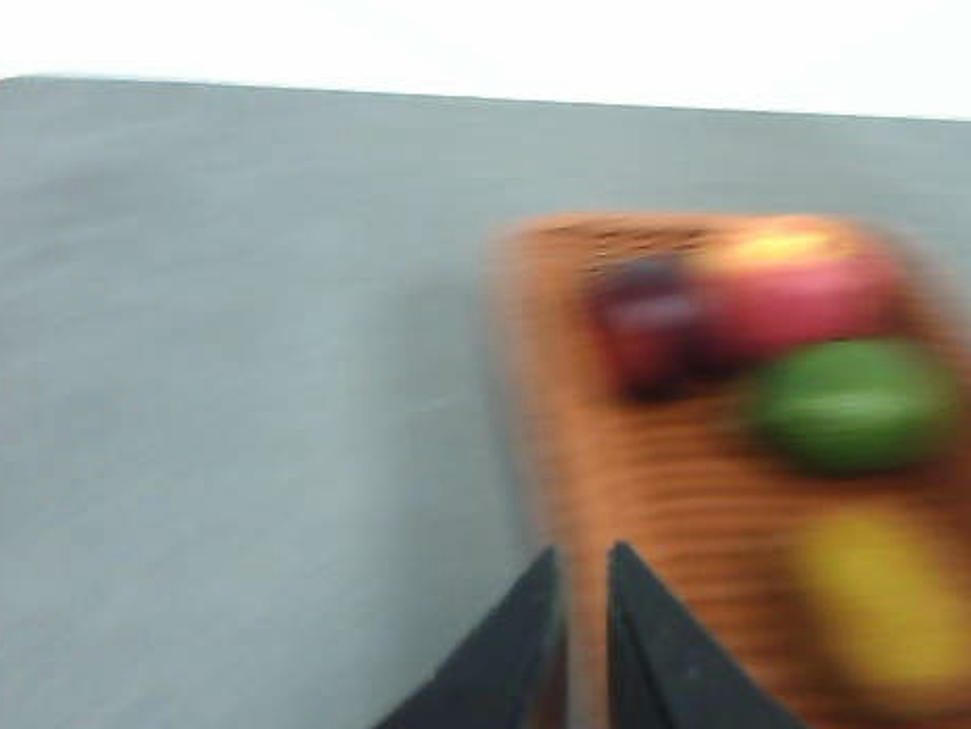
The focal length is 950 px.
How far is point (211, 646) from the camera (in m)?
0.31
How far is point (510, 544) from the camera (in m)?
0.36
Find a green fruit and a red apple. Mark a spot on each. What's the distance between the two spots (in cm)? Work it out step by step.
Green fruit: at (867, 406), depth ≈ 36.4 cm
Red apple: at (796, 280), depth ≈ 40.0 cm
Gap across the image ≈ 5.4 cm
Depth gap = 40.0 - 36.4 = 3.6 cm
Straight-line distance = √(gap across the image² + depth gap²) = √(5.4² + 3.6²) = 6.5 cm
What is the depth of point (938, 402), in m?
0.37
